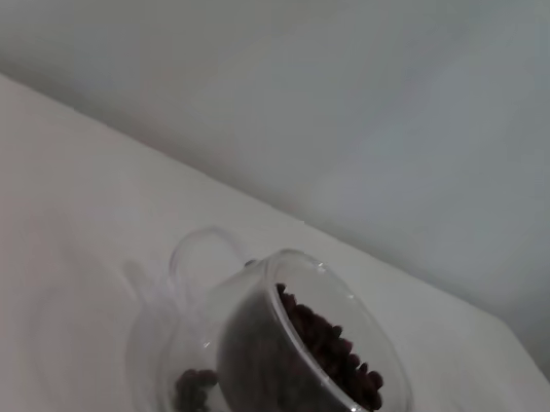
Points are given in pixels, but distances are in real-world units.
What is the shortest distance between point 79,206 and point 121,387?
0.111 metres

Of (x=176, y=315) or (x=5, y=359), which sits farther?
(x=176, y=315)

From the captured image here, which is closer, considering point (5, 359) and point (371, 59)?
point (5, 359)

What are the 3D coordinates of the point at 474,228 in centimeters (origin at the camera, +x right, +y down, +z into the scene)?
(22.9, 2.6, 72.6)

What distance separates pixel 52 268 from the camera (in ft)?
0.927

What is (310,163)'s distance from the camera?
0.545m

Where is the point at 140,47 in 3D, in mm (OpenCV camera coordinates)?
(-86, -102, 403)

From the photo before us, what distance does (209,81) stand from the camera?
1.453 ft

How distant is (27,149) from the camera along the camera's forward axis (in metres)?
0.334

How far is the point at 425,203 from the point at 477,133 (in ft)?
0.306

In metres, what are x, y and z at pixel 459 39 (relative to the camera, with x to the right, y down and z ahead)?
(0.147, -0.133, 0.507)

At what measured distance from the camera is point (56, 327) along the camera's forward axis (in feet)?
0.850

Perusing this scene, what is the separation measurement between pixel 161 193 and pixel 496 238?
48.8 centimetres

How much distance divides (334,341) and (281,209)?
0.938 ft

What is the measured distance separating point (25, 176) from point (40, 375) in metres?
0.119

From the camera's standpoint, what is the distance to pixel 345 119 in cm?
52.3

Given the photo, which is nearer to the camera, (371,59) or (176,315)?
(176,315)

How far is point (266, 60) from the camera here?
44.9 cm

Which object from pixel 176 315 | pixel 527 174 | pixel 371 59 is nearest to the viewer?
pixel 176 315

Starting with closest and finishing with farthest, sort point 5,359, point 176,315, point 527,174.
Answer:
point 5,359
point 176,315
point 527,174

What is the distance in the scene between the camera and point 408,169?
23.70 inches

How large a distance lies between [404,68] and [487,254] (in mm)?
357

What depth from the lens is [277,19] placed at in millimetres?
428
